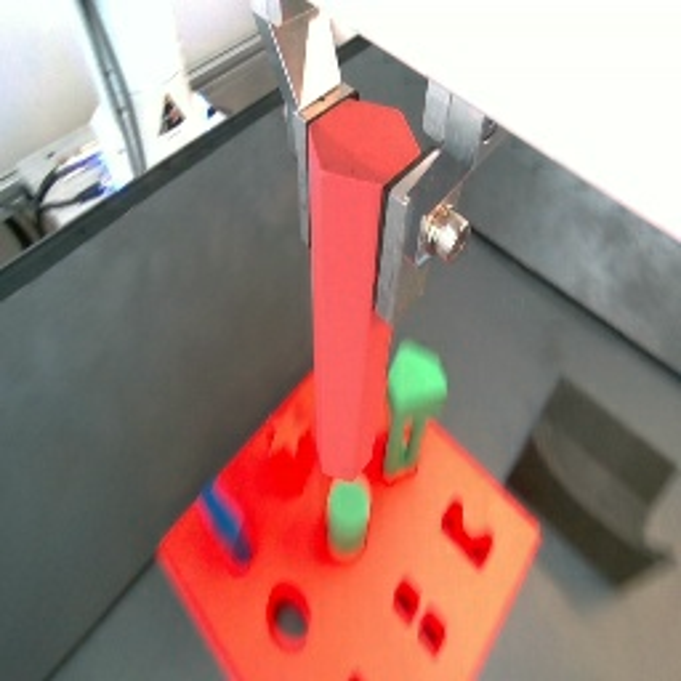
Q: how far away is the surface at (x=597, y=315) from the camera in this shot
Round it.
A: 20 inches
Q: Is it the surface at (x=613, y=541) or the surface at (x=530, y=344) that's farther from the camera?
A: The surface at (x=530, y=344)
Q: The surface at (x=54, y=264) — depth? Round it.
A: 15 inches
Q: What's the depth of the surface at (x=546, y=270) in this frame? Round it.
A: 21 inches
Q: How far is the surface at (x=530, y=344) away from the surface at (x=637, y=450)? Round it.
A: 5 inches
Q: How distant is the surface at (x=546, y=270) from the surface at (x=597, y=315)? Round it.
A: 3 inches
